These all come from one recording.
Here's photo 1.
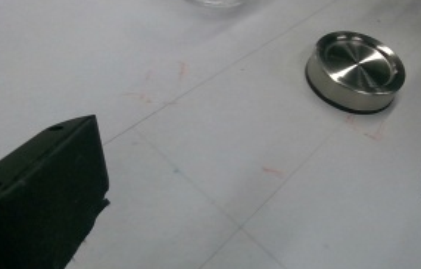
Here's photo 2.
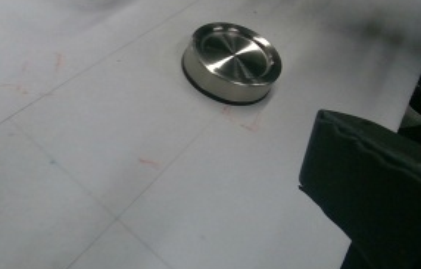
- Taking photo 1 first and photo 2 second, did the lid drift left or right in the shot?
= left
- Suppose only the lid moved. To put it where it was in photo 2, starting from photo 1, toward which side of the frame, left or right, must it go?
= left
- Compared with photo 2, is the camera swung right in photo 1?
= no
